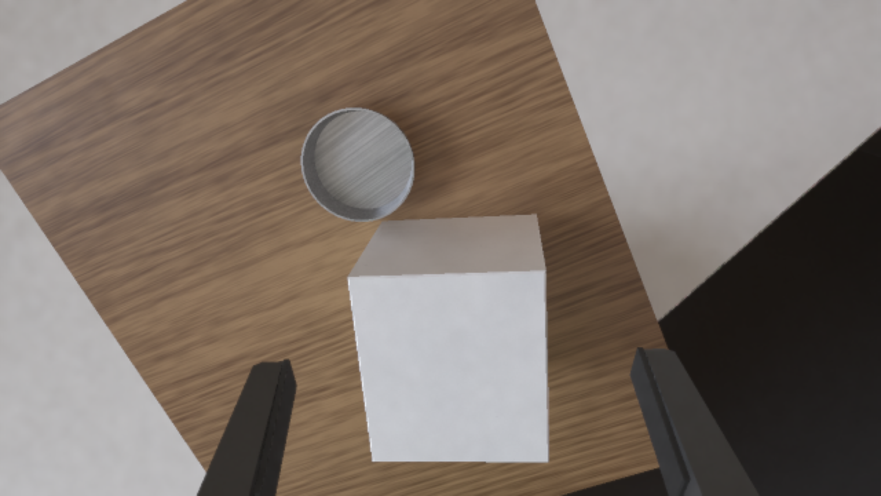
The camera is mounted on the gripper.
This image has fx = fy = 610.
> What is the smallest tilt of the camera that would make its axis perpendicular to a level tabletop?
21 degrees.
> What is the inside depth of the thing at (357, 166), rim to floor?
0.013 m.
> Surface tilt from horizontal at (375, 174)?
0 degrees.
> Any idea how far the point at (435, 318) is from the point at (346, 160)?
0.104 m.
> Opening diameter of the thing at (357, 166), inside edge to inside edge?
0.054 m.
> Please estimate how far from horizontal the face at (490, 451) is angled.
0 degrees.
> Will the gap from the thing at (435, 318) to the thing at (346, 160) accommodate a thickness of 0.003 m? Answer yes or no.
Yes.
